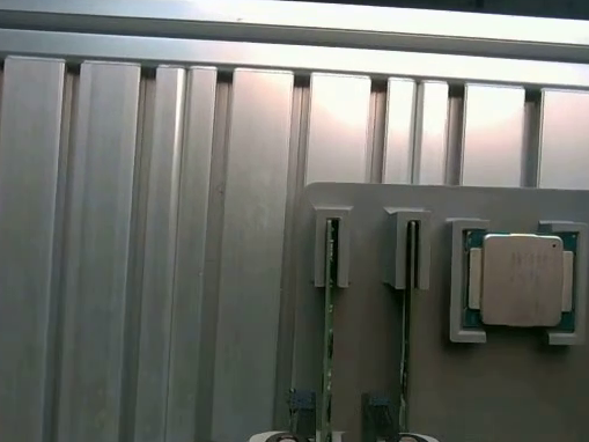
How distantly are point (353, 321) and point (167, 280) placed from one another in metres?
0.10

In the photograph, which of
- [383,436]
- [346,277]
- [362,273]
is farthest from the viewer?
[362,273]

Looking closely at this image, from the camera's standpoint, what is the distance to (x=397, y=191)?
8.89 inches

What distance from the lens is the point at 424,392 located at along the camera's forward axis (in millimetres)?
219

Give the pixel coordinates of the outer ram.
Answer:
(329,358)

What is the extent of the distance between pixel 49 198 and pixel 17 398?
10.4 centimetres

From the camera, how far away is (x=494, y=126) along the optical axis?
0.23 meters

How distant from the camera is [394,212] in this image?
0.22 m

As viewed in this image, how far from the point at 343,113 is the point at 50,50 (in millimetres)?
155

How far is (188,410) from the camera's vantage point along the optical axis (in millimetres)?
231

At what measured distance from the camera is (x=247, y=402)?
22.9 centimetres

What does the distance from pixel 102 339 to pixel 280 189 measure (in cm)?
11.9

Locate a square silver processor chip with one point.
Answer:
(522,280)

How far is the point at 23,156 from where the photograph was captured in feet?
0.79

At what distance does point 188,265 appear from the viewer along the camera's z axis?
0.23m

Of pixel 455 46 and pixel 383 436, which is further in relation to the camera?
pixel 455 46

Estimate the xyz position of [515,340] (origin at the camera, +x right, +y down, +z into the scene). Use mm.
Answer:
(110, 59, 218)

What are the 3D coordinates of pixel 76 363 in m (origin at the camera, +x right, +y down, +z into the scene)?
(-0.111, 0.073, 0.235)

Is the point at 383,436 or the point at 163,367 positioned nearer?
the point at 383,436
